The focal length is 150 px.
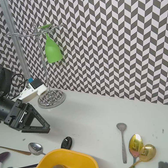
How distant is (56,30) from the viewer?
725 millimetres

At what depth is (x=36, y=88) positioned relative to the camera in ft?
1.31

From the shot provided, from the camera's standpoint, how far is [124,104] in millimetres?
669

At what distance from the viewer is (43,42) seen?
0.78 metres

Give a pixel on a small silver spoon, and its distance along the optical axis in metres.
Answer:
[36,148], 0.479 metres

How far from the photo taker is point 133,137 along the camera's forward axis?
0.46 m

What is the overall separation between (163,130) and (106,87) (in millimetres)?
300

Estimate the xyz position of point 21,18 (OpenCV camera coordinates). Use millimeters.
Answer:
(-339, -332, 783)

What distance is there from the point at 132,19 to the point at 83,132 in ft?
1.44

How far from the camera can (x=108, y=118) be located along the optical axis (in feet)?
1.95

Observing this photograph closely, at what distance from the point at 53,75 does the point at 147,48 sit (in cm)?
52.3

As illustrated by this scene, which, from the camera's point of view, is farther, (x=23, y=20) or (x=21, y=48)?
(x=21, y=48)

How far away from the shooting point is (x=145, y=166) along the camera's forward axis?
409 millimetres

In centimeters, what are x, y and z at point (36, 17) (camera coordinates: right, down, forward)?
(-24.2, -31.8, 73.9)

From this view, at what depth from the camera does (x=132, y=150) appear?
1.445 ft

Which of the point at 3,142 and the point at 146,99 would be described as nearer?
the point at 3,142

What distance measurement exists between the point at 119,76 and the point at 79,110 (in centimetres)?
23.6

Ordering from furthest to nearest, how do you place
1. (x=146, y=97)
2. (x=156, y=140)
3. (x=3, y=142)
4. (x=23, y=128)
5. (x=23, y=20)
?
(x=23, y=20) > (x=146, y=97) > (x=3, y=142) > (x=156, y=140) > (x=23, y=128)
